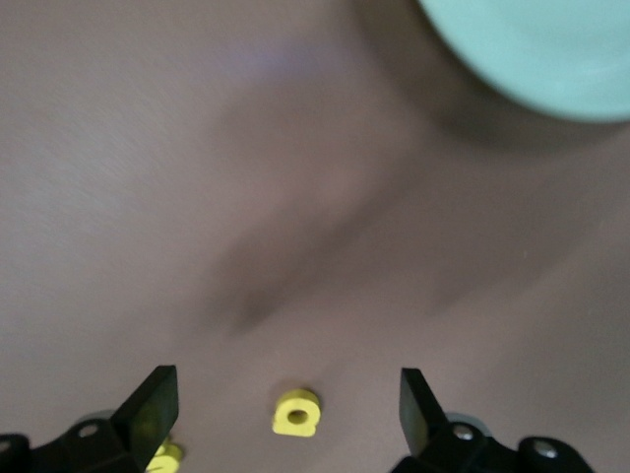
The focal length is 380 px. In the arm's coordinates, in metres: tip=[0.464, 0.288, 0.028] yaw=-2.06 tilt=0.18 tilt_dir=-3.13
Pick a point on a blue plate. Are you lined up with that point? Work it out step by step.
Blue plate: pixel (556, 54)
Spot straight below the gripper: (289, 334)
Error right in the image ≈ 0.118 m
Error up in the image ≈ 0.133 m
Image right, in the arm's axes = (cos(yaw), sin(yaw)) = (cos(-2.06), sin(-2.06)) = (-0.470, -0.883)
Image up, in the arm's axes = (-sin(yaw), cos(yaw)) = (0.883, -0.470)
Move = error right × image right + error up × image up = 0.118 × (-0.470, -0.883) + 0.133 × (0.883, -0.470) = (0.062, -0.167) m
Goal = tip + move = (0.464, 0.288) + (0.062, -0.167) = (0.526, 0.121) m
Distance to move = √(0.062² + (-0.167)²) = 0.178 m
Lined up (within 0.02 m)? 0.178 ≥ 0.02, so no
